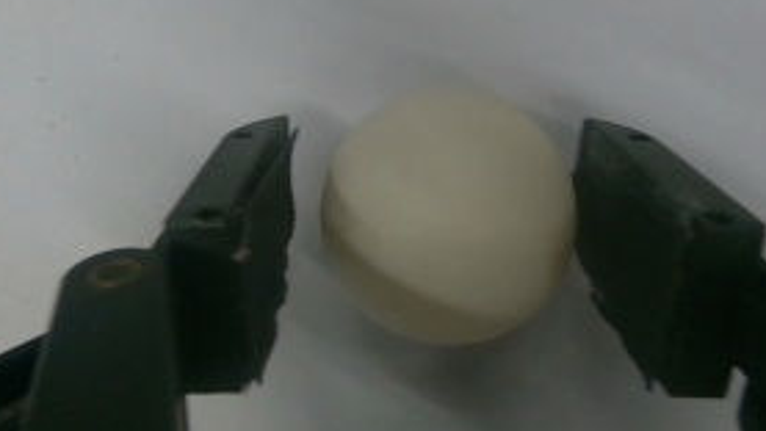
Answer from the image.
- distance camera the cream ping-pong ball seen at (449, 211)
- 8.9 cm.
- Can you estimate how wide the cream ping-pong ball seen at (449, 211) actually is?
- 3.4 cm.
